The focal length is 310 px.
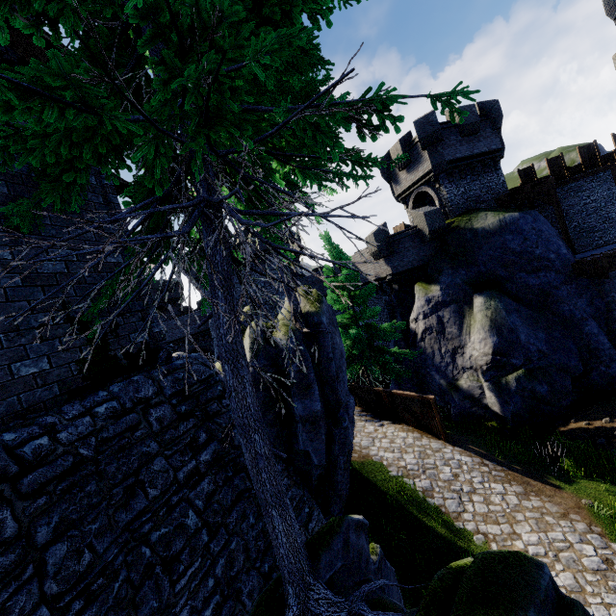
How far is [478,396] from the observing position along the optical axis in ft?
51.9

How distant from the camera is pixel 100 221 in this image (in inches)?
67.4

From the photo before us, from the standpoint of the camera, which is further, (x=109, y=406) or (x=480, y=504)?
(x=480, y=504)

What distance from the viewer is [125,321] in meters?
5.45

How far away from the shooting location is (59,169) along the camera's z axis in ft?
12.3

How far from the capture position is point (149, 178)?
9.37ft

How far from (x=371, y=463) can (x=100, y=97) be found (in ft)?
42.3

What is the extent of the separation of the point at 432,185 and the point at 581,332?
12658mm

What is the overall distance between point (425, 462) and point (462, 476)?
1.30 m

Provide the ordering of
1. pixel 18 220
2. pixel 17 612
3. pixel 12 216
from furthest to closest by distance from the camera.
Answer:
pixel 12 216 → pixel 18 220 → pixel 17 612

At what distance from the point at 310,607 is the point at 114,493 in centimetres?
276

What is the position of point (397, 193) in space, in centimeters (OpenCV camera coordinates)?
(719, -921, 2488)

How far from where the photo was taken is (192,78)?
61.8 inches

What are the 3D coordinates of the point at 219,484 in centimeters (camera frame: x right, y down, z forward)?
(-153, 306, 534)

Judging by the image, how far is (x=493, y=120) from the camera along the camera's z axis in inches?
825

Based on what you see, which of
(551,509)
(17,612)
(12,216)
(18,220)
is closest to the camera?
(17,612)

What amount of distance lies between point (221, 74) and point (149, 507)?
198 inches

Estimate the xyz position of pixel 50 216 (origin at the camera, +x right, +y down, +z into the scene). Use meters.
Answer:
(-3.97, -1.42, 4.75)

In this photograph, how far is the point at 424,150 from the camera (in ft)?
67.7

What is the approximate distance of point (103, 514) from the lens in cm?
374

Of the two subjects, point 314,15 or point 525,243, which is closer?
point 314,15

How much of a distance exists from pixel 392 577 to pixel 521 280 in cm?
1685

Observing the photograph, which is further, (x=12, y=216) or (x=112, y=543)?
(x=12, y=216)
